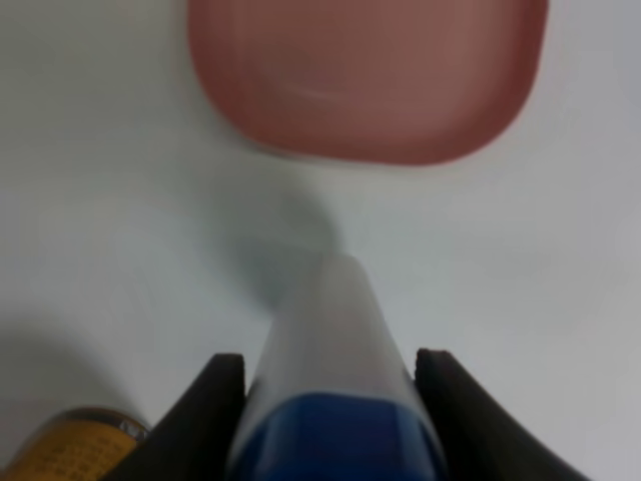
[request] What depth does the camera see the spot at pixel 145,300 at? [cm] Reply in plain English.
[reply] The estimated depth of the spot at pixel 145,300 from the camera is 25.4 cm.
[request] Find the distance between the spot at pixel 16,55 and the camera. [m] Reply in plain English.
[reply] The estimated depth of the spot at pixel 16,55 from the camera is 0.241 m.
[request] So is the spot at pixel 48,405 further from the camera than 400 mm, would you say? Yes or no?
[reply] no
